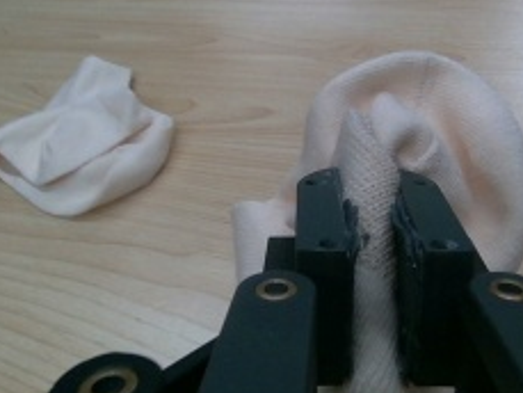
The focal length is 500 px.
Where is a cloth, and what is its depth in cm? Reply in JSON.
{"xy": [83, 149], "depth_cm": 26.0}
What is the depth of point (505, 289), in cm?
7.2
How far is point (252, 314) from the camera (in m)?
0.06
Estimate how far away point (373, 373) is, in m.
0.08
